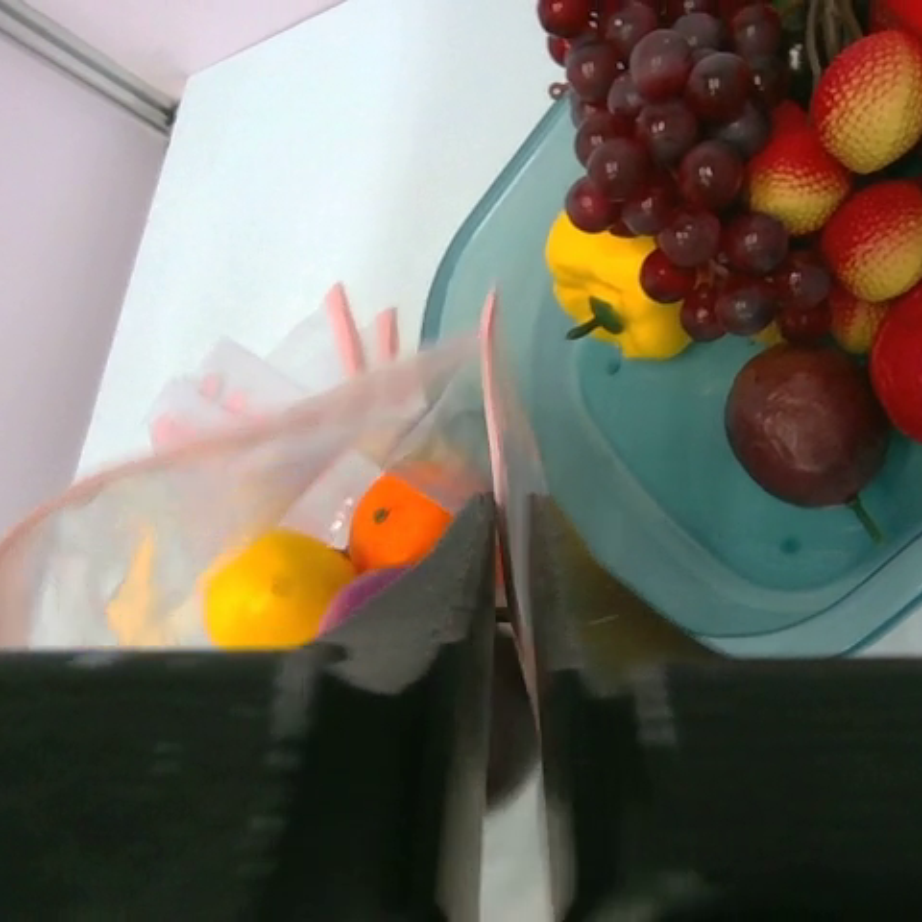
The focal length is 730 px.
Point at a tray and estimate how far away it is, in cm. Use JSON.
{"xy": [657, 558], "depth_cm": 31.9}
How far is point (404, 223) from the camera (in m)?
0.536
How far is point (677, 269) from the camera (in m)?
0.267
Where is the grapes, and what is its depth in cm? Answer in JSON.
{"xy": [667, 116], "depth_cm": 24.7}
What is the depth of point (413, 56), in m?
0.581
